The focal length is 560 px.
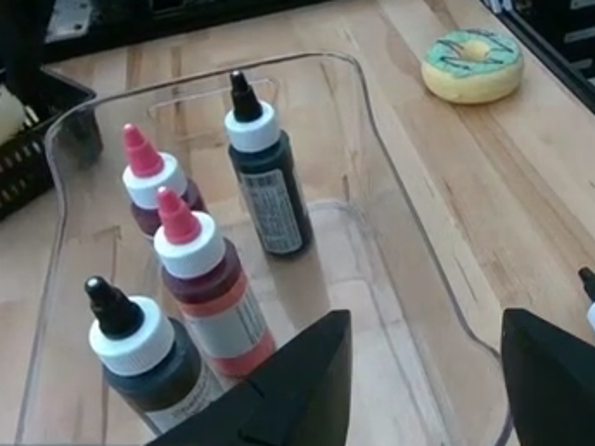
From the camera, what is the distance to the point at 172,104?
0.514m

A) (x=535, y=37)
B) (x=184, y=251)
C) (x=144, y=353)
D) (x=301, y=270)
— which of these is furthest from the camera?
(x=535, y=37)

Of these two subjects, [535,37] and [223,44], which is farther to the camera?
[223,44]

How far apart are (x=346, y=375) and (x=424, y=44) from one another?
0.480 meters

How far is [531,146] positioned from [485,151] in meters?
0.035

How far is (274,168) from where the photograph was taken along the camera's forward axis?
1.020 ft

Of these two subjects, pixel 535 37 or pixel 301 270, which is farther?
pixel 535 37

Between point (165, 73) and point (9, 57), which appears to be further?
point (165, 73)

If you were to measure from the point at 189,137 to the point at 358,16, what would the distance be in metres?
0.231

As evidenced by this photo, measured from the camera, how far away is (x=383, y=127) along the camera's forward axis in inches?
17.32

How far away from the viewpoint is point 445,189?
37.7cm

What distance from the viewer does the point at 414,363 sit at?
29.0 centimetres

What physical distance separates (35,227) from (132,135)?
0.193 meters

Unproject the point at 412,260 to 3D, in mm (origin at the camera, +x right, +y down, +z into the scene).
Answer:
(72, 23, 340)

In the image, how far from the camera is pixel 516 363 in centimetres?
9.2

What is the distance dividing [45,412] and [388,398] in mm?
184

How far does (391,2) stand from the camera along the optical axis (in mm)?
588

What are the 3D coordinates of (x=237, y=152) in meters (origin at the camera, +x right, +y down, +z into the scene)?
(-0.030, -0.037, 0.308)

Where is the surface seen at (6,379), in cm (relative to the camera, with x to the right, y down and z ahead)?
(-16.2, 8.9, 34.0)

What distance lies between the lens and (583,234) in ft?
1.068

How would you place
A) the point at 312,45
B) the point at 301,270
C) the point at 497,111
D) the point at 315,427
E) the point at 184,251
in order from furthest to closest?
the point at 312,45 > the point at 497,111 > the point at 301,270 > the point at 184,251 > the point at 315,427

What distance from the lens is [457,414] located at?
26.6 cm

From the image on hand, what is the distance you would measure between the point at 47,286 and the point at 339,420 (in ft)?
1.111
